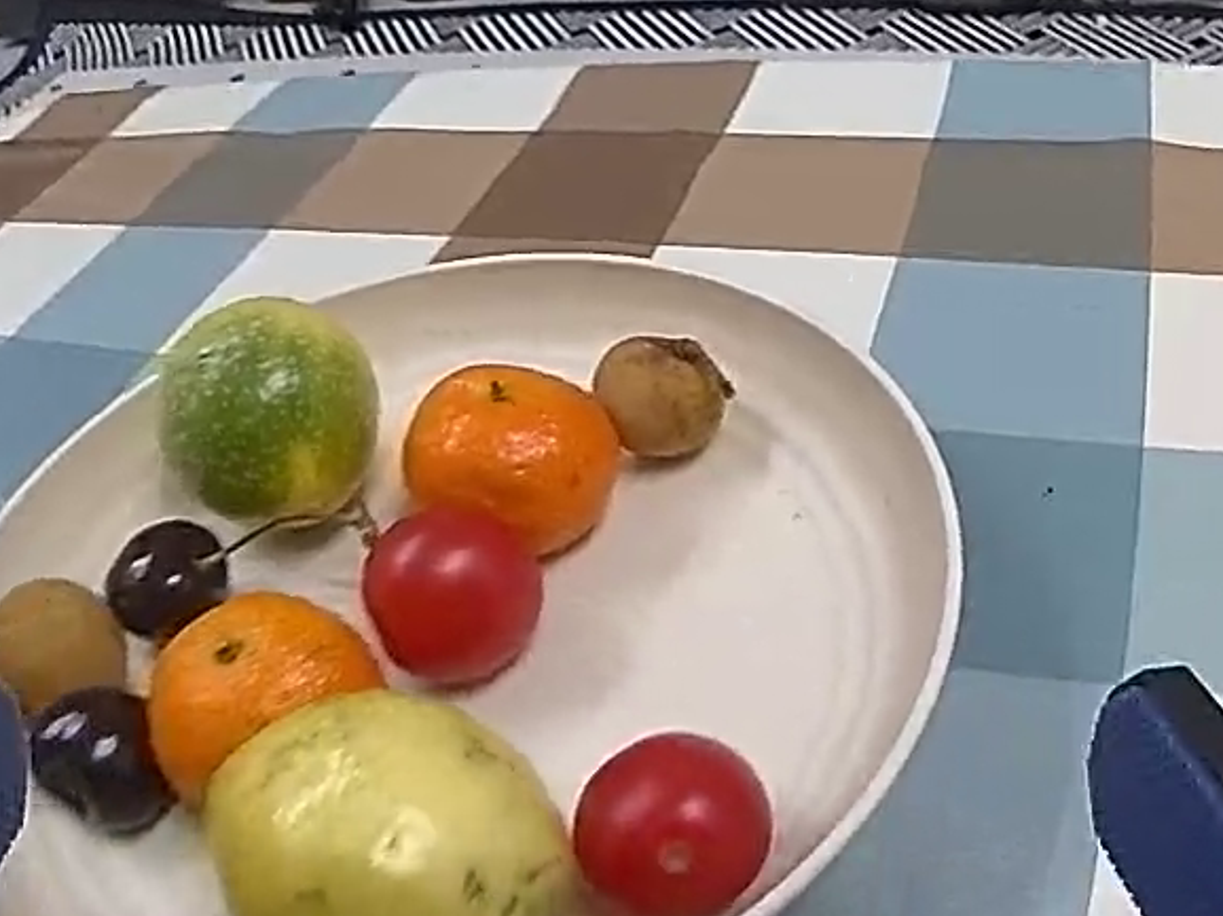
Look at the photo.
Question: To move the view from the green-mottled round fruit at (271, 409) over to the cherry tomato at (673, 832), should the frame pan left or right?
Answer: Right.

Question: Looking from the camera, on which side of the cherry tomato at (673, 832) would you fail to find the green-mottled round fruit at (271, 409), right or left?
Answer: Right.

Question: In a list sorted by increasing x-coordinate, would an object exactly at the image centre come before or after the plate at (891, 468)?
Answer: Before.

